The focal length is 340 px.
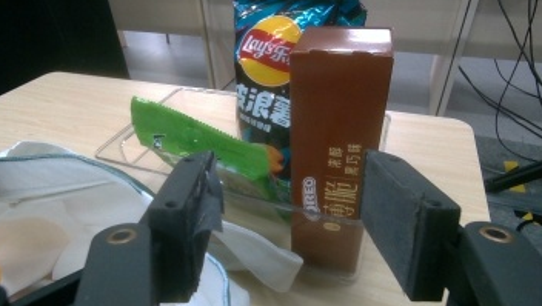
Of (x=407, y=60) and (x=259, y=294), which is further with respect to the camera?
(x=407, y=60)

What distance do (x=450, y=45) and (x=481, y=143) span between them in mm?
445

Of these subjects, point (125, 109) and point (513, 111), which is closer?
point (125, 109)

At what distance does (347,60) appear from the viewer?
0.171 metres

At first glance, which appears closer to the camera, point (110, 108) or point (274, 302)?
point (274, 302)

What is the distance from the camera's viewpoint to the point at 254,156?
20.7 cm

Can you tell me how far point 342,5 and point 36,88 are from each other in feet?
2.093

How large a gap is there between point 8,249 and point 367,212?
306 millimetres

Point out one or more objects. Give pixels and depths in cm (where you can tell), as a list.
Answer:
- packet (197,142): 22.6 cm
- chip bag (282,53)
- box (337,136): 19.9 cm

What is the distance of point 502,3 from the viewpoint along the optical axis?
1242 millimetres

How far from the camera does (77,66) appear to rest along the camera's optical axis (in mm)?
1520

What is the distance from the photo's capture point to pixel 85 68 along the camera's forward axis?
60.53 inches

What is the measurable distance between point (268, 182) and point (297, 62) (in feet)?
0.288

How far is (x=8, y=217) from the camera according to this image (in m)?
0.249

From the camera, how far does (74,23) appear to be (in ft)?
4.588

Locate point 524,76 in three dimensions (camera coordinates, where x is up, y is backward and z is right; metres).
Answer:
(0.421, -1.873, 1.382)

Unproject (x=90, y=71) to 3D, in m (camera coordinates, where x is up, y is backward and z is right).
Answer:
(0.385, -1.539, -0.853)

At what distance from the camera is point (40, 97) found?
593 mm
